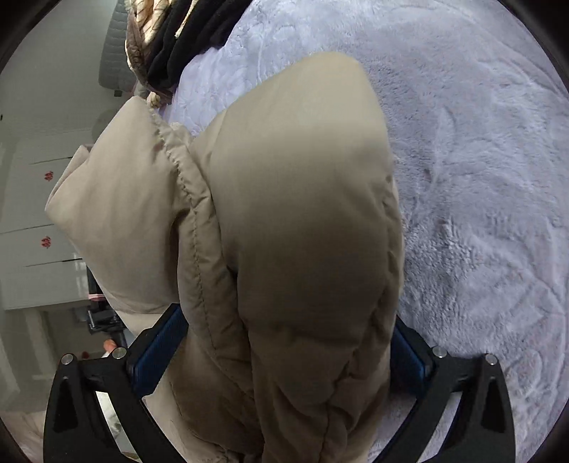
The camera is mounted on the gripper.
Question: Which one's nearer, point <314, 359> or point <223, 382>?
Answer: Point <314, 359>.

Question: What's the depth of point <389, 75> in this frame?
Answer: 0.073 m.

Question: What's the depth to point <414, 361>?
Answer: 0.067 m.

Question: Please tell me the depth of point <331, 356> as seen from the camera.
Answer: 0.071 m.

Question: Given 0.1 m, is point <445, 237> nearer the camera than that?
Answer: Yes.

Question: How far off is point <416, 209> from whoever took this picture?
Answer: 0.081 m.

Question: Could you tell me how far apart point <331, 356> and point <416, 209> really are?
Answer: 0.069 m.

